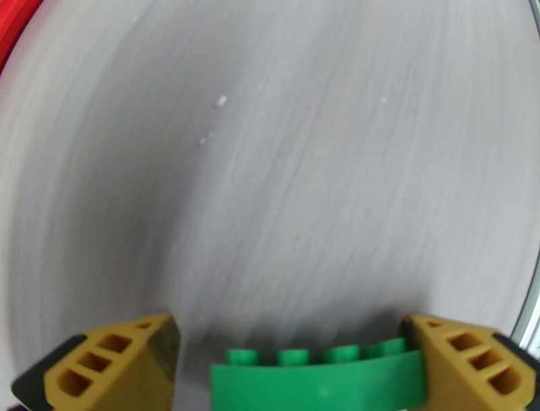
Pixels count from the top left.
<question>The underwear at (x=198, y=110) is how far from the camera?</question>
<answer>I can't tell, because I don't see any underwear.</answer>
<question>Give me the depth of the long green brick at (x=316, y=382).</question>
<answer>Seen from the camera, the long green brick at (x=316, y=382) lies at a depth of 6.2 cm.</answer>
